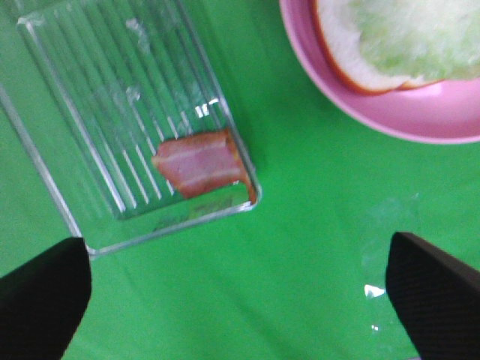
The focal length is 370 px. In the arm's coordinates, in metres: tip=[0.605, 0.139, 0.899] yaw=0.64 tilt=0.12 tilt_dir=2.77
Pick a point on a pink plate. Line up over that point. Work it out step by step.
Pink plate: at (439, 112)
Spot straight below the gripper: (248, 149)
Offset right in the picture: about 0.128 m
Offset up in the picture: about 0.032 m
Picture right, in the arm's axes = (cos(yaw), sin(yaw)) = (cos(0.64), sin(0.64)) = (0.802, 0.597)
Picture up, in the arm's axes = (-sin(yaw), cos(yaw)) = (-0.597, 0.802)
Move = offset right * picture right + offset up * picture up = 0.128 * (0.802, 0.597) + 0.032 * (-0.597, 0.802) = (0.084, 0.102) m
Target = tip + move = (0.605, 0.139) + (0.084, 0.102) = (0.689, 0.241) m
Length of the move = sqrt(0.084^2 + 0.102^2) = 0.132 m
Lined up before the move (within 0.02 m)? 0.132 >= 0.02, so no
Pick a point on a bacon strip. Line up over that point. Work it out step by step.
Bacon strip: at (200, 163)
Spot straight below the gripper: (248, 149)
Offset right in the picture: about -0.036 m
Offset up in the picture: about -0.012 m
Picture right, in the arm's axes = (cos(yaw), sin(yaw)) = (cos(0.64), sin(0.64)) = (0.802, 0.597)
Picture up, in the arm's axes = (-sin(yaw), cos(yaw)) = (-0.597, 0.802)
Move = offset right * picture right + offset up * picture up = -0.036 * (0.802, 0.597) + (-0.012) * (-0.597, 0.802) = (-0.022, -0.031) m
Target = tip + move = (0.605, 0.139) + (-0.022, -0.031) = (0.583, 0.108) m
Length of the move = sqrt((-0.022)^2 + (-0.031)^2) = 0.038 m
Lined up before the move (within 0.02 m)? 0.038 >= 0.02, so no
